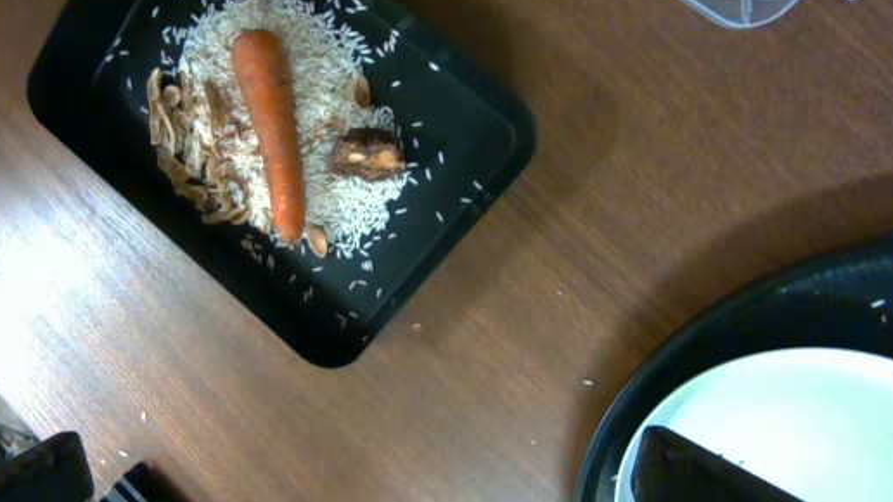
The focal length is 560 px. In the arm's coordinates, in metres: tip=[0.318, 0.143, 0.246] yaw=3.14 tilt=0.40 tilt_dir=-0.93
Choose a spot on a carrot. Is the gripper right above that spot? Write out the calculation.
Carrot: pixel (258, 57)
Going straight down, the gripper lands at: (469, 261)
Error right in the image ≈ -0.119 m
Error up in the image ≈ 0.117 m
Image right, in the arm's axes = (cos(yaw), sin(yaw)) = (cos(3.14), sin(3.14)) = (-1.000, 0.002)
Image up, in the arm's axes = (-sin(yaw), cos(yaw)) = (-0.002, -1.000)
Move = error right × image right + error up × image up = -0.119 × (-1.000, 0.002) + 0.117 × (-0.002, -1.000) = (0.119, -0.117) m
Target = tip + move = (0.318, 0.143) + (0.119, -0.117) = (0.437, 0.026) m
Length of the move = √(0.119² + (-0.117)²) = 0.167 m
Lined up (within 0.02 m)? 0.167 ≥ 0.02, so no
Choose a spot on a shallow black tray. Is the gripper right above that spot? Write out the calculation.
Shallow black tray: pixel (120, 9)
Going straight down, the gripper lands at: (469, 261)
Error right in the image ≈ -0.226 m
Error up in the image ≈ 0.157 m
Image right, in the arm's axes = (cos(yaw), sin(yaw)) = (cos(3.14), sin(3.14)) = (-1.000, 0.002)
Image up, in the arm's axes = (-sin(yaw), cos(yaw)) = (-0.002, -1.000)
Move = error right × image right + error up × image up = -0.226 × (-1.000, 0.002) + 0.157 × (-0.002, -1.000) = (0.226, -0.157) m
Target = tip + move = (0.318, 0.143) + (0.226, -0.157) = (0.544, -0.014) m
Length of the move = √(0.226² + (-0.157)²) = 0.275 m
Lined up (within 0.02 m)? 0.275 ≥ 0.02, so no
